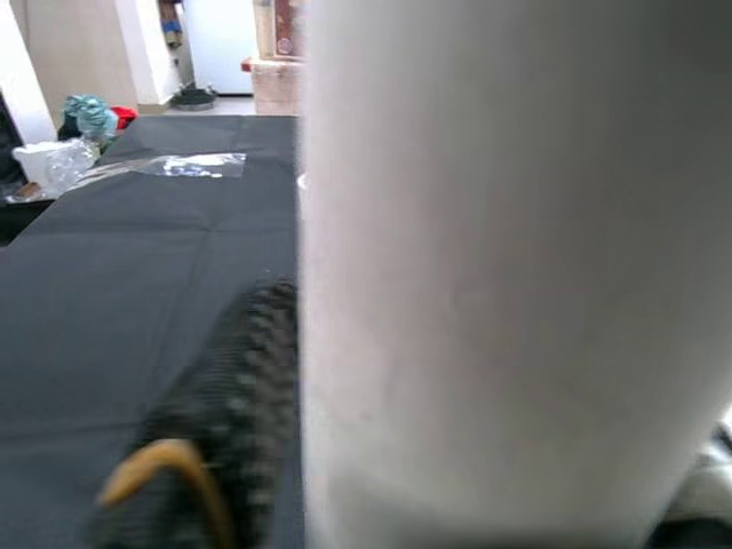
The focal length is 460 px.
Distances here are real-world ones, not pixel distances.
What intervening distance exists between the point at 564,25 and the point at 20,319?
0.332m

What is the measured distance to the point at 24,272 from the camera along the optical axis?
317 mm

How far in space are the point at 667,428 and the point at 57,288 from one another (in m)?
0.346

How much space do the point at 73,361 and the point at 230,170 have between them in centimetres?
27.7

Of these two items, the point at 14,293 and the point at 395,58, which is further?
the point at 14,293

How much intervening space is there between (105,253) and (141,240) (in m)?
0.027

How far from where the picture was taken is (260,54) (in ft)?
3.777

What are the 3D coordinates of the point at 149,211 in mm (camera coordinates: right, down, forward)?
(-193, -44, 399)

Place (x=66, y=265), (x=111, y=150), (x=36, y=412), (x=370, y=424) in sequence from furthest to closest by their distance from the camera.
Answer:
(x=111, y=150) → (x=66, y=265) → (x=36, y=412) → (x=370, y=424)

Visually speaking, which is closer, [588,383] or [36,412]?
[588,383]

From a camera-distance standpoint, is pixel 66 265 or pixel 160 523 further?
pixel 66 265

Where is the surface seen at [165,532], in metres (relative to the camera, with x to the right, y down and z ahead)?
(-0.028, 0.037, 0.061)

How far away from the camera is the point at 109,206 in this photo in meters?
0.404

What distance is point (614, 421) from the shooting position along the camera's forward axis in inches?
2.43

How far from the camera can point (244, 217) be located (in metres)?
0.393

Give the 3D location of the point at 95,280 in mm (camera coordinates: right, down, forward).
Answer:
(-188, 13, 312)

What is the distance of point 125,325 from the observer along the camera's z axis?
10.86 inches

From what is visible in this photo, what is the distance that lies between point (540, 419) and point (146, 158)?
53.7cm

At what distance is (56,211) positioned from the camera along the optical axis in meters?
0.397

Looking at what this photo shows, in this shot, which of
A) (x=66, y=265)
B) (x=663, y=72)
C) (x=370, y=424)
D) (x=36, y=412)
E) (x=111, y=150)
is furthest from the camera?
(x=111, y=150)

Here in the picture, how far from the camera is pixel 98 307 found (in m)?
0.289

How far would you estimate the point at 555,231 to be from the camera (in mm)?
51

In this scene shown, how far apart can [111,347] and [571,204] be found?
275mm
